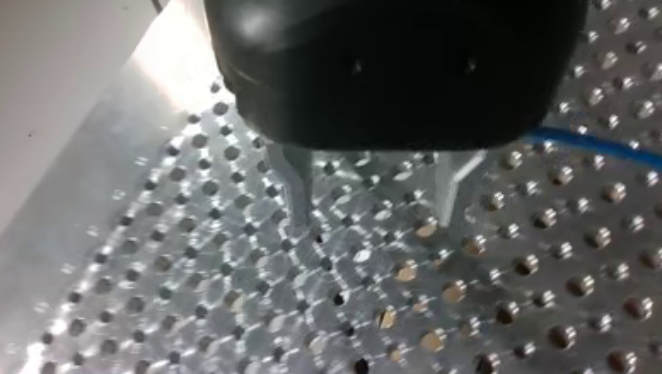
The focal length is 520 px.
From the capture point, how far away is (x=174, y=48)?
11.46 inches

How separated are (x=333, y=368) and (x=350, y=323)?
0.058ft

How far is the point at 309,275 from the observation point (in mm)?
215

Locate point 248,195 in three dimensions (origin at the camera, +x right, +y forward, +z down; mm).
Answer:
(-38, 239, 4)

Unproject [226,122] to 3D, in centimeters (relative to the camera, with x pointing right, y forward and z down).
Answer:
(-5.2, 26.1, -3.2)

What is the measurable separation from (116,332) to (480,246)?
0.515 feet

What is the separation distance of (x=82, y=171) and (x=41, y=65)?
8.9 centimetres

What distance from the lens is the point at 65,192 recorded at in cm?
26.4

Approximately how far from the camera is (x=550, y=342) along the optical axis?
0.602ft

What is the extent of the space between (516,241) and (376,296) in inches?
2.31

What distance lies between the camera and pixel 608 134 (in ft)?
0.697

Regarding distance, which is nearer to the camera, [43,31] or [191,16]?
[191,16]

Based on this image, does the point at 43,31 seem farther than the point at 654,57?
Yes

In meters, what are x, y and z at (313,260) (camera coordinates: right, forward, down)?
(-0.008, 0.218, 0.031)

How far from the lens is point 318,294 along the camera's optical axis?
0.691 ft

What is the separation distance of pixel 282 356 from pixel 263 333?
1.2 cm

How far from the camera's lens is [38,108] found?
11.62 inches

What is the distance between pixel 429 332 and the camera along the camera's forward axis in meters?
0.194

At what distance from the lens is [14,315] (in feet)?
0.783

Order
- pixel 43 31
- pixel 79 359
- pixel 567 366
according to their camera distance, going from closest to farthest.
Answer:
pixel 567 366 < pixel 79 359 < pixel 43 31

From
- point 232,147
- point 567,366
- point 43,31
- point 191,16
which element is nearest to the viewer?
point 567,366

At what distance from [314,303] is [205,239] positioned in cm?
6.0

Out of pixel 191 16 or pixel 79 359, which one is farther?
pixel 191 16
